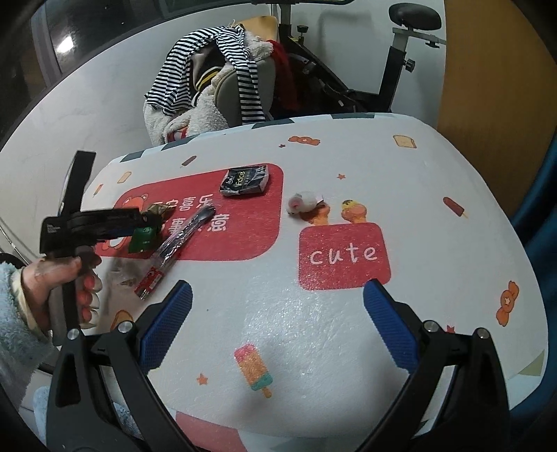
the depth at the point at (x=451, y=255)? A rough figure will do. 18 centimetres
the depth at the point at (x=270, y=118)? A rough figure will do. 73 centimetres
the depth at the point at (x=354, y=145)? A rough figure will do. 34 centimetres
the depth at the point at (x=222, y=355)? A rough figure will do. 17 centimetres
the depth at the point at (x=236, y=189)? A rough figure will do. 30 centimetres
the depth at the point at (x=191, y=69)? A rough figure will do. 60 centimetres
